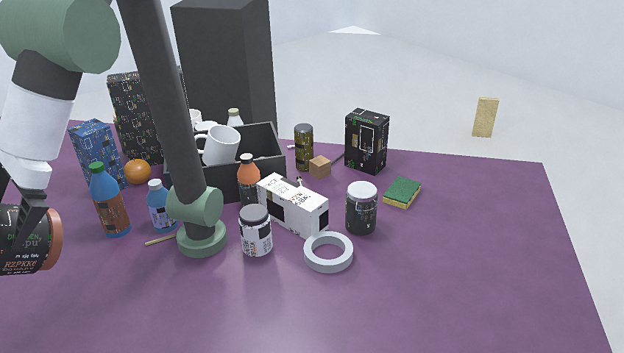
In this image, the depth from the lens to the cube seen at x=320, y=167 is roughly 124.1 cm.
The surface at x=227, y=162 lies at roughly 116.9 cm from the camera.
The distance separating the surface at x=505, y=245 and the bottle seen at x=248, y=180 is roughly 61.6 cm.
